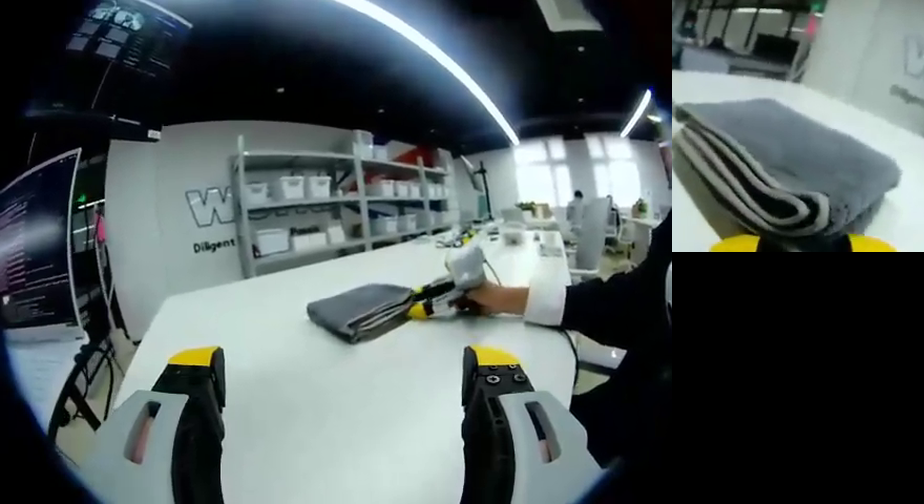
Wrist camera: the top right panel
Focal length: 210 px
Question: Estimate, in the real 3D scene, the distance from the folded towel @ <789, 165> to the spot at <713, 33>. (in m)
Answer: The direct distance between the folded towel @ <789, 165> and the spot at <713, 33> works out to 5.457 metres.

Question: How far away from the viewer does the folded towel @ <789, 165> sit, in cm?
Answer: The folded towel @ <789, 165> lies at roughly 13.0 centimetres from the camera.

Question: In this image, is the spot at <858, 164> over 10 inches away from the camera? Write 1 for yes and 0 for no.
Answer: 0

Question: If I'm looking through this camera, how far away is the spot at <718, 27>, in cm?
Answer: Along the camera's viewing axis, the spot at <718, 27> is 453.1 centimetres out.

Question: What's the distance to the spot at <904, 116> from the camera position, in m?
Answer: Looking through the camera, the spot at <904, 116> is about 2.339 metres away.

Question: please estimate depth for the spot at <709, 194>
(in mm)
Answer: From where the picture was taken, the spot at <709, 194> is about 146 millimetres away.

